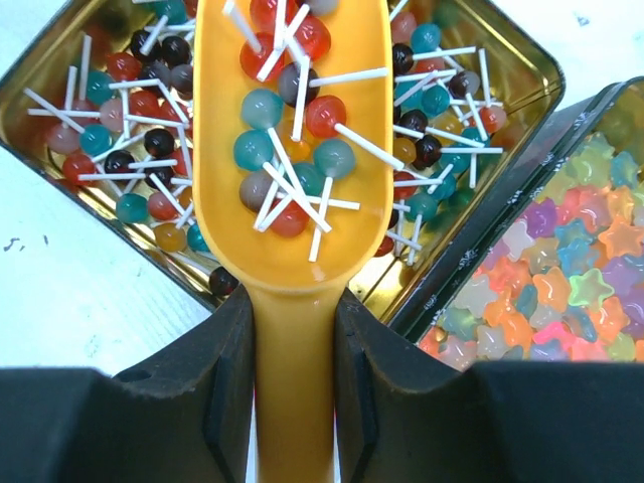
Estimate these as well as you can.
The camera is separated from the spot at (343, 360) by 101 millimeters.
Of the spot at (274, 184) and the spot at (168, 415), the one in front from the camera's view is the spot at (168, 415).
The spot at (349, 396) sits 94 millimeters from the camera.
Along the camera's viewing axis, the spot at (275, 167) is 141 millimeters out.
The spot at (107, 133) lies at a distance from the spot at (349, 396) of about 168 millimeters.
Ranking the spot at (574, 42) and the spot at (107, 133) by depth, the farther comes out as the spot at (574, 42).
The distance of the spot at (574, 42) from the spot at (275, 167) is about 205 millimeters.
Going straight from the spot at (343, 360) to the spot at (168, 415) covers 59 millimeters.
